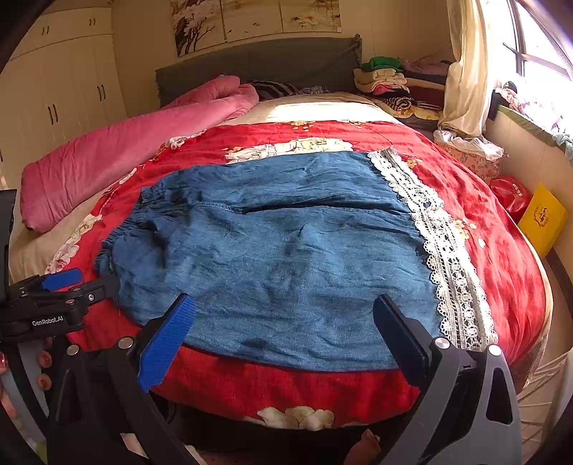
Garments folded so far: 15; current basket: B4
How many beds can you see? One
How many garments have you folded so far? 15 garments
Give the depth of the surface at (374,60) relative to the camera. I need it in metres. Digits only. 1.257
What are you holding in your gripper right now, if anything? Nothing
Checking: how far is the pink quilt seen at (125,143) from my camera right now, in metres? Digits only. 0.571
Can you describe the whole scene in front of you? I'm looking at a bed with red floral bedding and a large dark blue cloth with a pale lacy edge spread across it. A long pink bundle of bedding lies along the left side, and folded fabrics are stacked near the headboard at the back. Cupboards stand on the left, and a curtain hangs by a window on the right.
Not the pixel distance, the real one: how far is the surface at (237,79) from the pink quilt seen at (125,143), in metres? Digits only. 1.221
